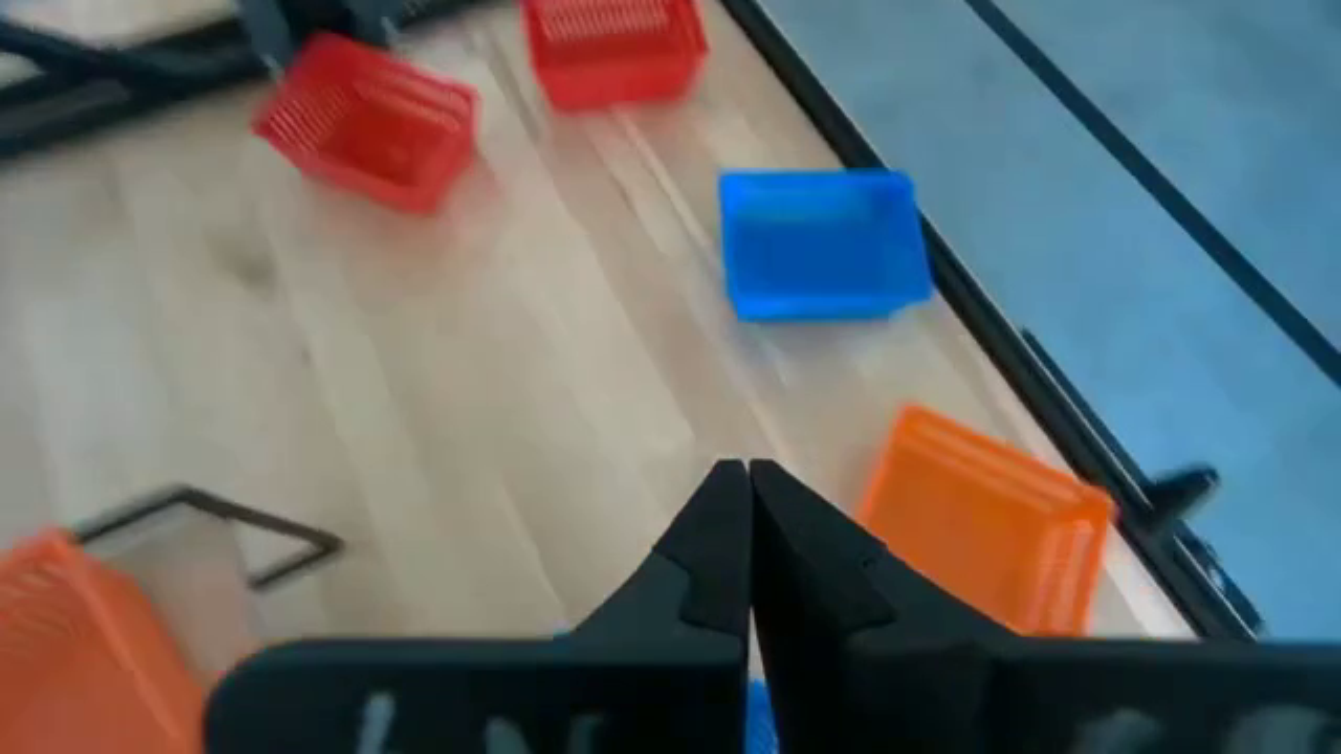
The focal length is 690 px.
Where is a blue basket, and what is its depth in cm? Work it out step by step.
Location: (822, 229)
Opposite edges: (724, 246), (923, 244)
Size in the image = sqrt((923 - 724)^2 + (246 - 244)^2) = 199 px
Real size: about 15.5 cm
Distance from the camera = focal length * real size / size in the image = 690 * 15.5 / 199 = 53.7 cm
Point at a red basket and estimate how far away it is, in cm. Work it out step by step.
Location: (365, 122)
Opposite edges: (282, 87), (466, 163)
Size in the image = sqrt((466 - 282)^2 + (163 - 87)^2) = 199 px
Real size: about 16.2 cm
Distance from the camera = focal length * real size / size in the image = 690 * 16.2 / 199 = 56.2 cm
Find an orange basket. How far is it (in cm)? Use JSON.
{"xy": [994, 522], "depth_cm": 51.1}
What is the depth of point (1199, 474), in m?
0.494
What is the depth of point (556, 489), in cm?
50.1
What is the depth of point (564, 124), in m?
0.612
